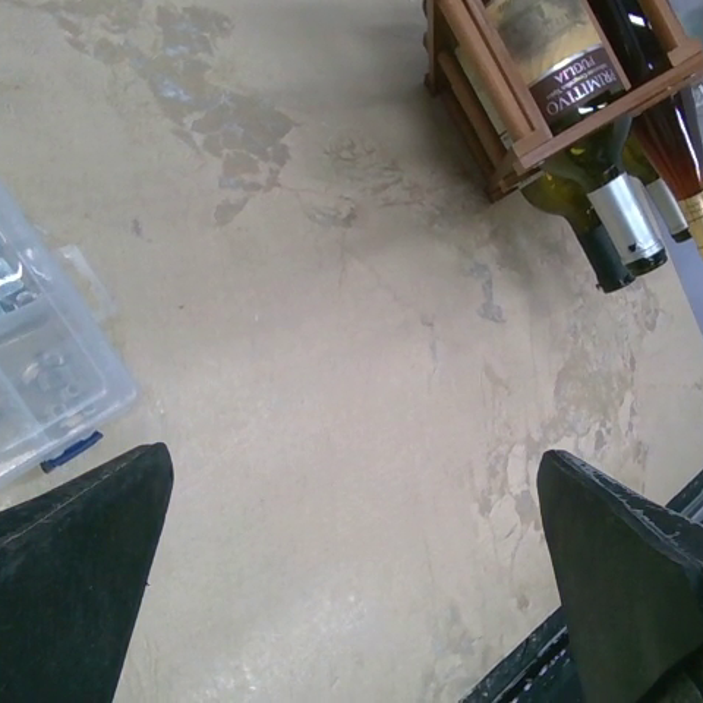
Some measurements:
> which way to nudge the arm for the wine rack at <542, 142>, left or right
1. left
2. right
2
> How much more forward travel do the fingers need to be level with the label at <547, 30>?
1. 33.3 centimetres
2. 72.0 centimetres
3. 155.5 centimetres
1
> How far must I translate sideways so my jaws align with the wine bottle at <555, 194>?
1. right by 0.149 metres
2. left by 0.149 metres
1
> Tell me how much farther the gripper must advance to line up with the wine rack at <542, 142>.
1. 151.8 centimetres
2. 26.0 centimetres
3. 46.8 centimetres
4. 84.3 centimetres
2
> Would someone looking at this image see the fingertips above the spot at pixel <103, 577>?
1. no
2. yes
2
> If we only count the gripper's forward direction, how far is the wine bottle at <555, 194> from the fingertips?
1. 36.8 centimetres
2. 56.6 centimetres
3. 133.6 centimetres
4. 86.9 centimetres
1
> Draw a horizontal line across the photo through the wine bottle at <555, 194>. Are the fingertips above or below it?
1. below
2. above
1
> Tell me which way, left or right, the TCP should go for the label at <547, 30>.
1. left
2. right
2
